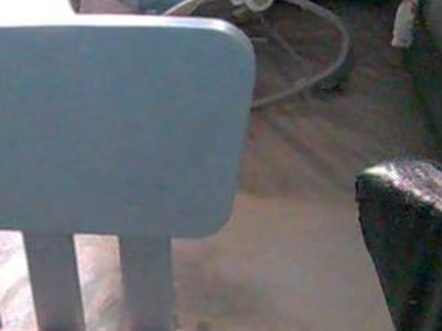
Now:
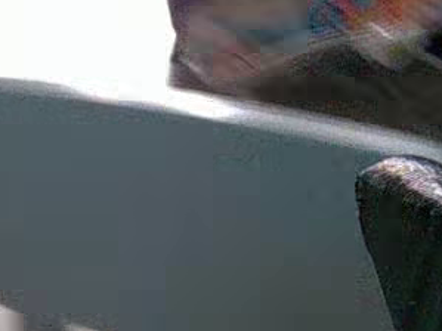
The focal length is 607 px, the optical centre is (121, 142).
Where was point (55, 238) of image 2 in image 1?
out of view
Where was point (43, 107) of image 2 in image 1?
out of view
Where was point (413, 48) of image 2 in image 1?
out of view
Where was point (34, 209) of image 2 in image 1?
out of view
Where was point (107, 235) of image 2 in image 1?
out of view
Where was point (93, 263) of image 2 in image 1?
out of view
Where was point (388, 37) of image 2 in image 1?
out of view
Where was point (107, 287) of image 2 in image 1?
out of view
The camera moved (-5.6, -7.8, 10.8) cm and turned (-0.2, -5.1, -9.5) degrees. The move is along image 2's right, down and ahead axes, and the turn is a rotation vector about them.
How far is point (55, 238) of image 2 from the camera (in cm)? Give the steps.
Match in image 1: out of view, so can't triangulate
Depth by eye ≈ 41.1 cm
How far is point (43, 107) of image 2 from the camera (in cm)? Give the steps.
Match in image 1: out of view, so can't triangulate
Depth by eye ≈ 37.7 cm
